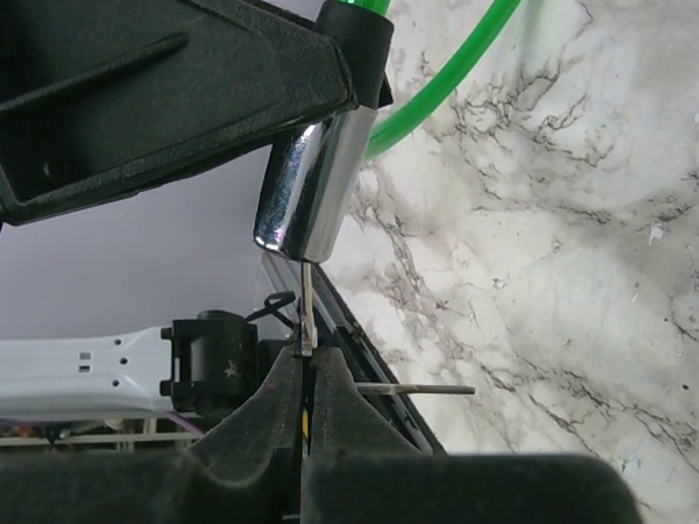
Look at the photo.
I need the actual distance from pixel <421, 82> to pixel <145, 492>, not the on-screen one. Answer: 398 mm or so.
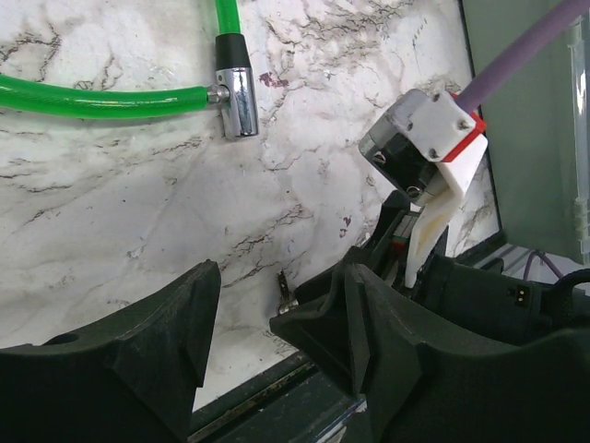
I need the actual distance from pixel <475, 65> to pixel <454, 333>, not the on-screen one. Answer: 456 mm or so.
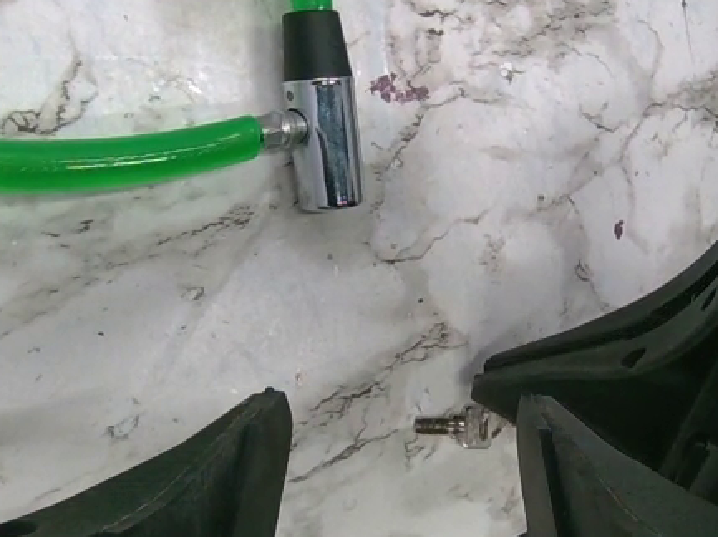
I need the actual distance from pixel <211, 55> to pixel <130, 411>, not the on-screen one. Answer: 109 mm or so.
